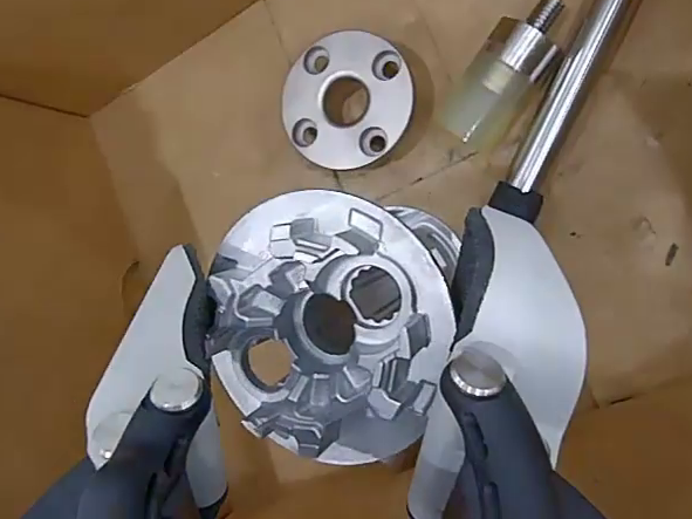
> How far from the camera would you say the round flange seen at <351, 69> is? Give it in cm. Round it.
23
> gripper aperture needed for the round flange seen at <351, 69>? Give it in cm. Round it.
6
